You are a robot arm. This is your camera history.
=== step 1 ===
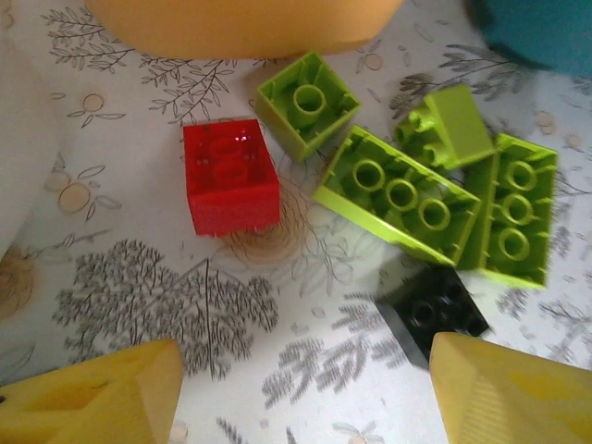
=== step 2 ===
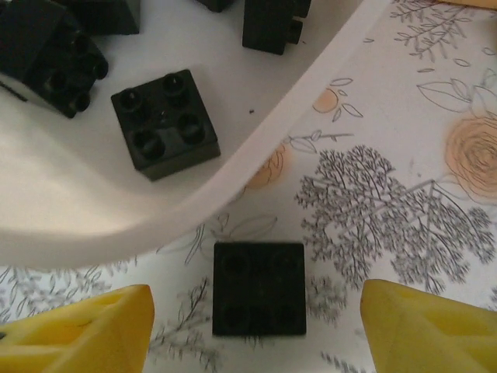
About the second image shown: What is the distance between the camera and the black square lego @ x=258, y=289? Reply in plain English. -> The depth is 10.2 centimetres.
